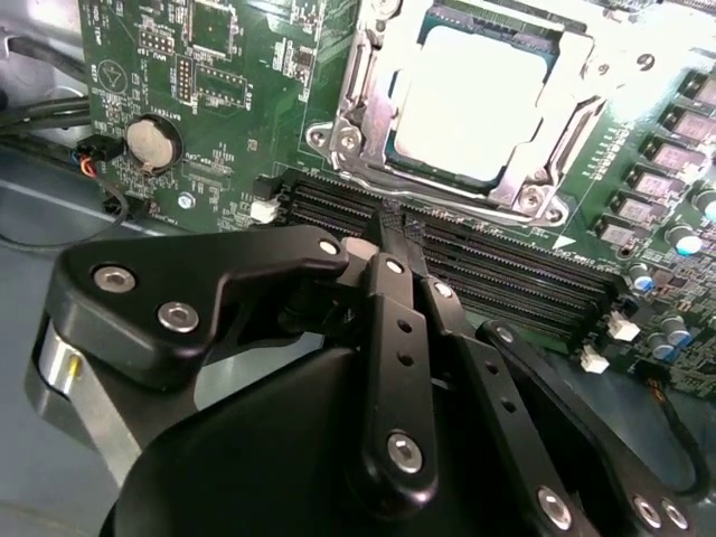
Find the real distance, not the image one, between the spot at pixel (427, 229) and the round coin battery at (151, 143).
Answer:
Approximately 0.117 m.
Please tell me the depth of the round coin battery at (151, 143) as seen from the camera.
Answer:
The camera is 0.178 m from the round coin battery at (151, 143).
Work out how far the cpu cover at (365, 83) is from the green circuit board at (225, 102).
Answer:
My estimate is 0.056 m.
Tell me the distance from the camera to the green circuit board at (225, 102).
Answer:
About 0.168 m.
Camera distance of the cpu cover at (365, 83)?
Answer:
Roughly 0.149 m.
